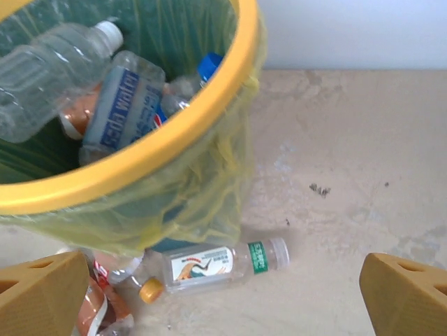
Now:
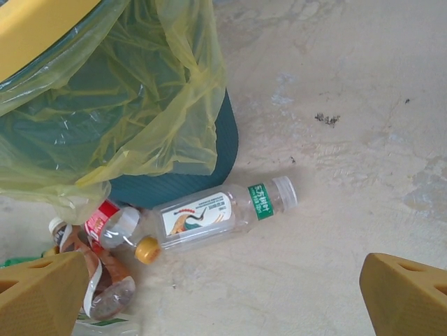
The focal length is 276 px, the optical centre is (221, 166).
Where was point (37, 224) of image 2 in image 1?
[41, 249]
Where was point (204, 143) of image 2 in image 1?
[231, 220]
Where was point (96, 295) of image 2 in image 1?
[100, 330]
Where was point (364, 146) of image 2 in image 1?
[349, 219]
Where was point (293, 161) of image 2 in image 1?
[288, 223]
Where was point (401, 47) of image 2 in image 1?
[384, 137]
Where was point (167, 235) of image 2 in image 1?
[174, 280]
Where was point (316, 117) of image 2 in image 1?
[310, 186]
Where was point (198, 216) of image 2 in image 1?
[203, 266]
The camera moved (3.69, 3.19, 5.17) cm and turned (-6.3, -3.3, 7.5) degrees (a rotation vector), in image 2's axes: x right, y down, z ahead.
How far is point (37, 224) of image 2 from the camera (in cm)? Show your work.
Match in image 1: (41, 249)
Lens distortion: small
With the camera's turn undone = (41, 249) rotated by (6.3, 3.3, -7.5) degrees = (77, 235)
Parallax in x = 77 - 37 = 40 px
Pixels from centre = 77 - 221 = -144 px
Depth = (focal length * move right - pixels from centre * move ahead) / parallax = (276 * 3.69 - (-144) * 5.17) / 40 = (1018.44 - (-744.48)) / 40 = 1762.92 / 40 = 44.1 cm
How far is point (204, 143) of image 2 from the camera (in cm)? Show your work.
Match in image 1: (231, 220)
Lens distortion: small
With the camera's turn undone = (231, 220) rotated by (6.3, 3.3, -7.5) degrees = (252, 187)
Parallax in x = 252 - 204 = 48 px
Pixels from centre = 252 - 221 = 31 px
Depth = (focal length * move right - pixels from centre * move ahead) / parallax = (276 * 3.69 - 31 * 5.17) / 48 = (1018.44 - 160.27) / 48 = 858.17 / 48 = 17.9 cm
